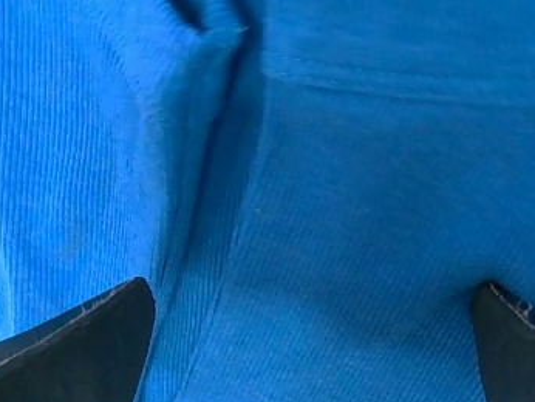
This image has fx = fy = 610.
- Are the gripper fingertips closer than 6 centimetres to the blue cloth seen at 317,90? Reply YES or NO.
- YES
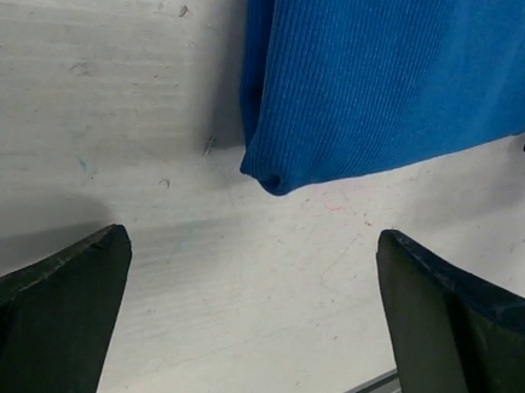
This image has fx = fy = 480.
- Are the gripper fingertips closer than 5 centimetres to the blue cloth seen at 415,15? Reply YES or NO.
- NO
